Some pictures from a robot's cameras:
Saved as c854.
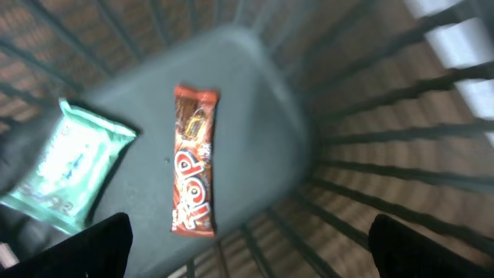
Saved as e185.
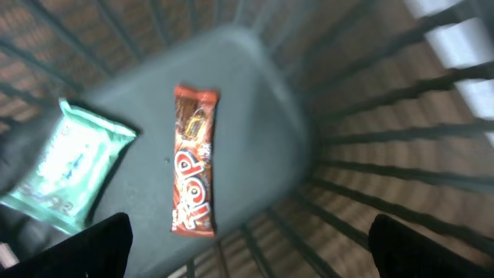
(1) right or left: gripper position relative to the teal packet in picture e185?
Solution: Right.
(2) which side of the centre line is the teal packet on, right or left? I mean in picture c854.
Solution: Left.
